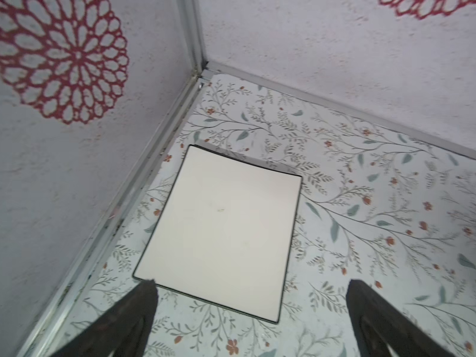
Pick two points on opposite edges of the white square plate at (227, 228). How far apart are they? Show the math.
True size: about 21.7 cm
Edge pixels: (163, 207), (290, 248)
Apparent size = sqrt((290 - 163)^2 + (248 - 207)^2) = 133 px
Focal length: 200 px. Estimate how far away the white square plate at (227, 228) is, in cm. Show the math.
Distance from the camera = focal length * true size / apparent size = 200 * 21.7 / 133 = 32.6 cm
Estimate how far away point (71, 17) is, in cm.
24.5
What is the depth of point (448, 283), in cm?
33.3
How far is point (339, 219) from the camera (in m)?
0.364
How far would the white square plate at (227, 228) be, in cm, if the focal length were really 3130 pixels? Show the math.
Distance from the camera = focal length * true size / apparent size = 3130 * 21.7 / 133 = 510.7 cm
